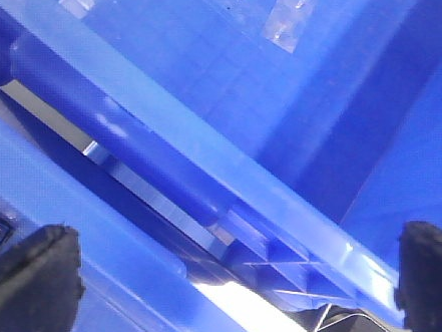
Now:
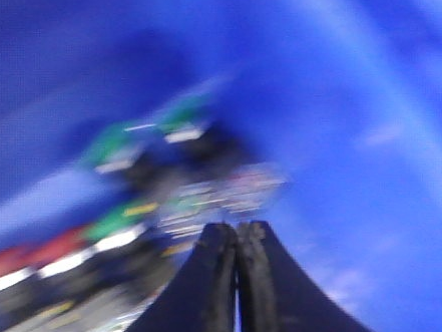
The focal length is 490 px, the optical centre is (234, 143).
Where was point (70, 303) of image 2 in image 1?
out of view
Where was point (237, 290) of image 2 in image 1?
on the gripper
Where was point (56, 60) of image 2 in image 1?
out of view
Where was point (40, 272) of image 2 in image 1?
out of view
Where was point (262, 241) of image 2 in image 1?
on the gripper
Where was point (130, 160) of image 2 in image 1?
out of view
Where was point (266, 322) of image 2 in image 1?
on the gripper
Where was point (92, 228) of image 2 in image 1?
out of view
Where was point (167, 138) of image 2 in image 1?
out of view
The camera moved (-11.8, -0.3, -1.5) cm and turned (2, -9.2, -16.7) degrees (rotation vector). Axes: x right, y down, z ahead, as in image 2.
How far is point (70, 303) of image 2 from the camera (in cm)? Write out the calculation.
Match in image 1: out of view, so can't triangulate
Depth by eye ≈ 26.3 cm
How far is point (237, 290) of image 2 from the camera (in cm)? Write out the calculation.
Match in image 1: it moves with the camera, so can't triangulate
Depth by eye ≈ 10.8 cm
